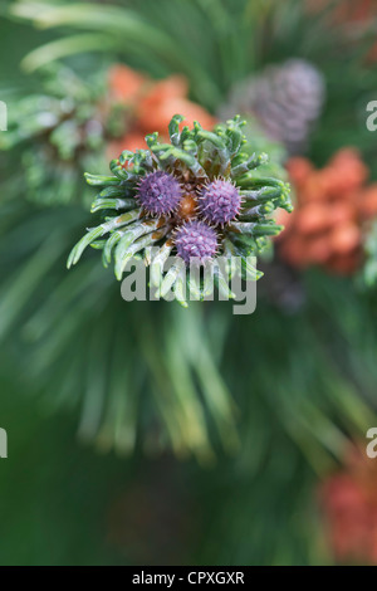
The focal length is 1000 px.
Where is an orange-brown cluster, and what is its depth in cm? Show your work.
Pixel: (151, 106)
Opposite edges: (111, 96), (215, 120)
Apparent size = sqrt((215 - 111)^2 + (120 - 96)^2) = 107 px
Physical size: about 2.4 cm
Distance = focal length * physical size / apparent size = 1000 * 2.4 / 107 = 22.4 cm
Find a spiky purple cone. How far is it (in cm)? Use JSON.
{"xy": [158, 193], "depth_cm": 14.2}
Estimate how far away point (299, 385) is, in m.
0.269
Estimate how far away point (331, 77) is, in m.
0.256
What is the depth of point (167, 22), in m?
0.262
